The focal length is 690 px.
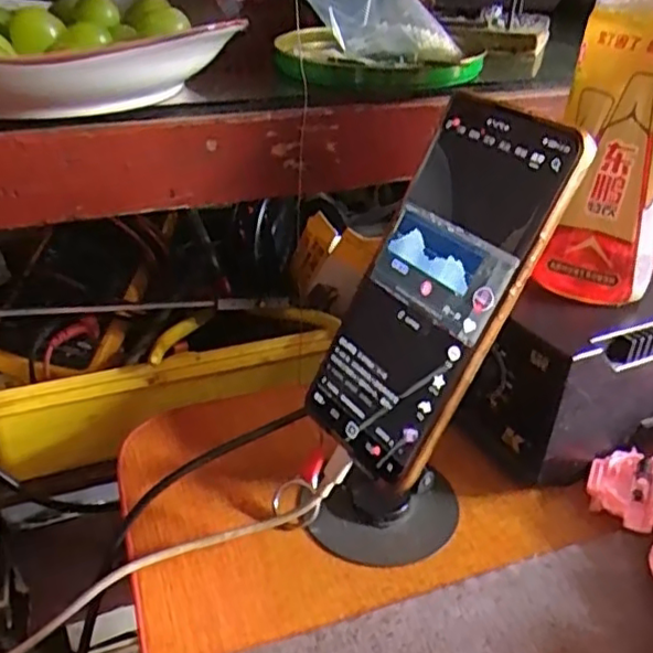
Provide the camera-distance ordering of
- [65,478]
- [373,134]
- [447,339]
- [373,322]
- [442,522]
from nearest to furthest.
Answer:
[447,339] < [373,322] < [442,522] < [373,134] < [65,478]

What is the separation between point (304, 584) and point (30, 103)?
0.255 metres

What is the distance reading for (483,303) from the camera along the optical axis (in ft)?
0.920

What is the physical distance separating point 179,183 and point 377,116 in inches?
4.85

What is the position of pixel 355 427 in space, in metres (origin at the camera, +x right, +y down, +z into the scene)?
(0.014, 0.047, 0.320)

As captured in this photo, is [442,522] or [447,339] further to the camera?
[442,522]

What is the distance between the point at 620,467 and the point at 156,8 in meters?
0.369

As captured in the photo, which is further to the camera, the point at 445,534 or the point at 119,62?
the point at 445,534

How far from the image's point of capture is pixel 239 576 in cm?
32.7

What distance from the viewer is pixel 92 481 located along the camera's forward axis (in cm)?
47.5

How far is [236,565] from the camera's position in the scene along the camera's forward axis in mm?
332

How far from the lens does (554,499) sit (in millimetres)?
375

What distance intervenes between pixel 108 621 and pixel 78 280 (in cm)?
32.6

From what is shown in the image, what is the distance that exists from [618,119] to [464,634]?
250 mm

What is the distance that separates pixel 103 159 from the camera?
35.0 centimetres

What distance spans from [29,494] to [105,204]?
218 mm

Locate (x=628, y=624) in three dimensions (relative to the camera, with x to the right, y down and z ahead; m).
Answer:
(0.133, 0.131, 0.303)

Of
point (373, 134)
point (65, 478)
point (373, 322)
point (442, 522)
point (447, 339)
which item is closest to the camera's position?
point (447, 339)

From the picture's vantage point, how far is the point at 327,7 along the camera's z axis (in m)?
0.454

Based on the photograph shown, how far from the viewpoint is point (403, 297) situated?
0.313 metres

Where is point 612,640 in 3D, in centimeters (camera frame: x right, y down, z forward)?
(12.3, 13.5, 29.7)

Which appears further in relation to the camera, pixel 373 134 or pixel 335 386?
pixel 373 134

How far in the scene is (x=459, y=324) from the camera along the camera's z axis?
0.286 meters
